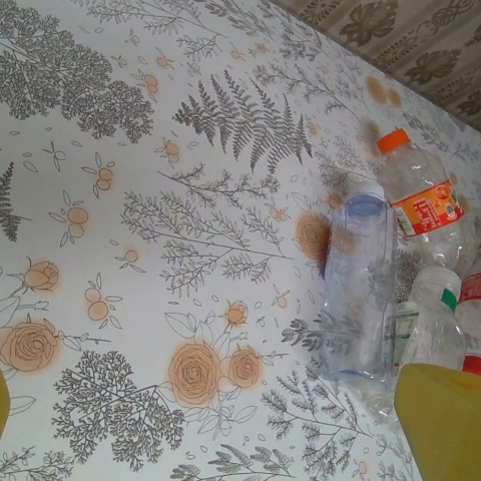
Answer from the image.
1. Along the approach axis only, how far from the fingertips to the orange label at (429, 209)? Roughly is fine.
Around 30 centimeters
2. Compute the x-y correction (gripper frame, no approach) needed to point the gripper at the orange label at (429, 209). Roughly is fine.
Right 24 centimeters, down 7 centimeters
